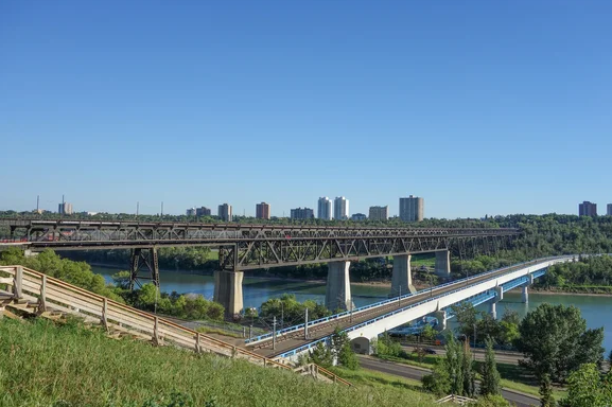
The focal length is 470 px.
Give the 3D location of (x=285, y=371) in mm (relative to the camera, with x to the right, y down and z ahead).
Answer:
(-625, 5232, 14710)

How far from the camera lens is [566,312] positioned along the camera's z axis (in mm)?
37906

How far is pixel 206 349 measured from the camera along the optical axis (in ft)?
48.1

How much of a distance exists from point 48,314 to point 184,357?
11.1 feet

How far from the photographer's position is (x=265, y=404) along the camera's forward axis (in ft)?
27.3

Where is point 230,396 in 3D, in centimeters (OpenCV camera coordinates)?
(-135, 347, 848)

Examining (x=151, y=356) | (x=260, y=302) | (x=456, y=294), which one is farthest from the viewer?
(x=260, y=302)

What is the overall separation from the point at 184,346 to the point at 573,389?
13.0 meters

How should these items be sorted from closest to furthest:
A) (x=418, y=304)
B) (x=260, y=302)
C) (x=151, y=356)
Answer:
(x=151, y=356), (x=418, y=304), (x=260, y=302)

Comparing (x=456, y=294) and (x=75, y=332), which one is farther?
(x=456, y=294)

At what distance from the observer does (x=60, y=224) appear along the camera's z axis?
1379 inches

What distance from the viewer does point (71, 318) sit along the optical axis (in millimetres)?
11536

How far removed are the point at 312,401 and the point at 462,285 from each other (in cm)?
5822

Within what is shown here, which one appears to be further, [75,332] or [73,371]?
[75,332]

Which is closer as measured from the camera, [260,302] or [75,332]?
[75,332]

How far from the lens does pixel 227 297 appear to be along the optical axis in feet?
152

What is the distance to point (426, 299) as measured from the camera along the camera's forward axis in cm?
5052

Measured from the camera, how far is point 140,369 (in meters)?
8.79

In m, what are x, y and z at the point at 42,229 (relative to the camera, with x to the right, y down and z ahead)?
(-19.56, 1.94, 35.22)

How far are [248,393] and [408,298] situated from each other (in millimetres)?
46727

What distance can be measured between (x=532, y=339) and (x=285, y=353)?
69.3 ft

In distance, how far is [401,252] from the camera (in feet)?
241

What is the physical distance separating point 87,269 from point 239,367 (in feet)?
102
